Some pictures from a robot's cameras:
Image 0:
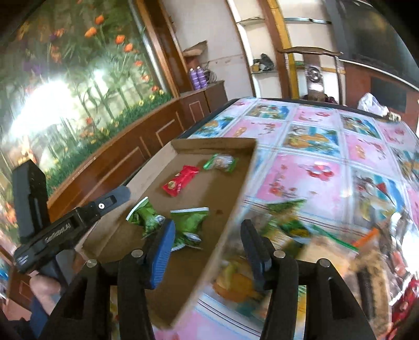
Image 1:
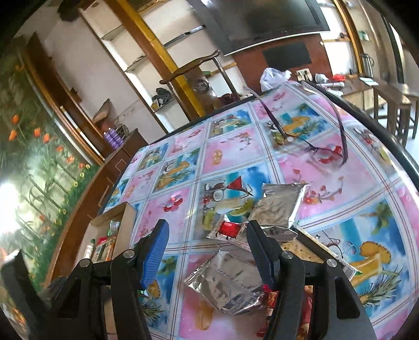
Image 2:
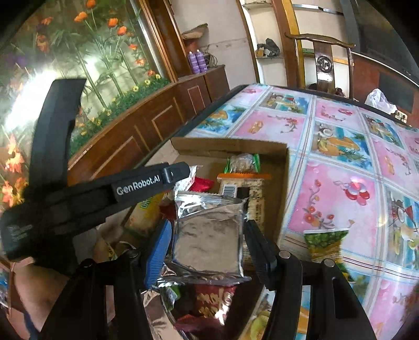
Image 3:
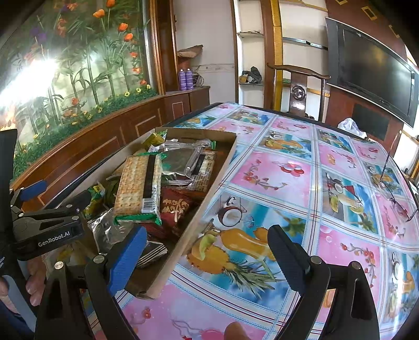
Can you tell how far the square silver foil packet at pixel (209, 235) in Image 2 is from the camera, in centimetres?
Depth: 12.7 centimetres.
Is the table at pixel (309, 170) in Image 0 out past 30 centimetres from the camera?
no
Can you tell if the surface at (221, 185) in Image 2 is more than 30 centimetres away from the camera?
no
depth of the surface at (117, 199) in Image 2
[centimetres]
Looks like 6.8 centimetres.
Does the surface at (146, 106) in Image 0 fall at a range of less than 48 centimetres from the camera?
no
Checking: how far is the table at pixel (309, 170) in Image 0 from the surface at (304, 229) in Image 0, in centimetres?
I'd say 13.0 centimetres.
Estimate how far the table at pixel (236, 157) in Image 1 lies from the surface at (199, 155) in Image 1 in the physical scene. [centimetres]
My estimate is 11.2 centimetres.
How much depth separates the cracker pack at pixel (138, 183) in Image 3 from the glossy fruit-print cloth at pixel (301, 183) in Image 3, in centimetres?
Looks like 7.1 centimetres.
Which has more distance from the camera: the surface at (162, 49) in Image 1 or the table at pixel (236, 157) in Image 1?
Farther: the surface at (162, 49) in Image 1
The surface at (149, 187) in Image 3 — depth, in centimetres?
Somewhere near 16.3 centimetres.
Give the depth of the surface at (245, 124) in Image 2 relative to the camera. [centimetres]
32.4 centimetres.
